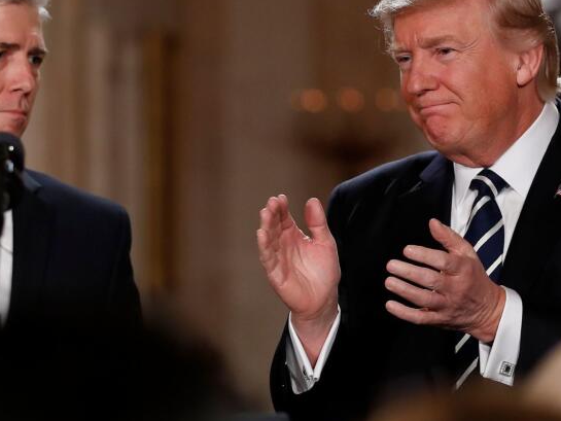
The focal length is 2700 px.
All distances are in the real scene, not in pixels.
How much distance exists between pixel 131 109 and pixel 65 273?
1391cm

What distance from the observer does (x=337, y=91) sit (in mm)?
20903

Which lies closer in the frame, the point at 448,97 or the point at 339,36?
the point at 448,97

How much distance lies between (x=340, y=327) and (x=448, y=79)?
567 millimetres

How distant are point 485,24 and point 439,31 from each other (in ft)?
0.40

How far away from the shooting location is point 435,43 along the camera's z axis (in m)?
5.54

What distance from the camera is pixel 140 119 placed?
19657 millimetres

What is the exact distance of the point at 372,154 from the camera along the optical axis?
2067 cm

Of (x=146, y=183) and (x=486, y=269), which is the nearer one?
(x=486, y=269)

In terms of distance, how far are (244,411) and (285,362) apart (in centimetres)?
355

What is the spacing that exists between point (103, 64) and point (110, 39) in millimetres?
478

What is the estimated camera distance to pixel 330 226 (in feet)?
19.7

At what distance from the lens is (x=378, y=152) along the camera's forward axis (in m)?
20.7

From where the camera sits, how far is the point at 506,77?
5.65 m

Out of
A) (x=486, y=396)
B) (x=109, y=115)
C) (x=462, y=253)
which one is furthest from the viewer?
(x=109, y=115)

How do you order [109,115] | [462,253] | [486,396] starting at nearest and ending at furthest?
[486,396] < [462,253] < [109,115]

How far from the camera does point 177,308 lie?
206 cm

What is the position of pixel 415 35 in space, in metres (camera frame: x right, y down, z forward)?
(0.28, -0.36, 5.55)

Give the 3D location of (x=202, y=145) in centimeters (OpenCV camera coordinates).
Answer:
(-60, -50, 2087)

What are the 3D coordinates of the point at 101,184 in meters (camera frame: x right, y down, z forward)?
(-1.18, -0.17, 17.73)

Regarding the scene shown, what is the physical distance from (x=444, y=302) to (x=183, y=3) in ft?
53.7

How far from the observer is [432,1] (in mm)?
5566

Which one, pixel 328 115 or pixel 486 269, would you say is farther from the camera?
pixel 328 115
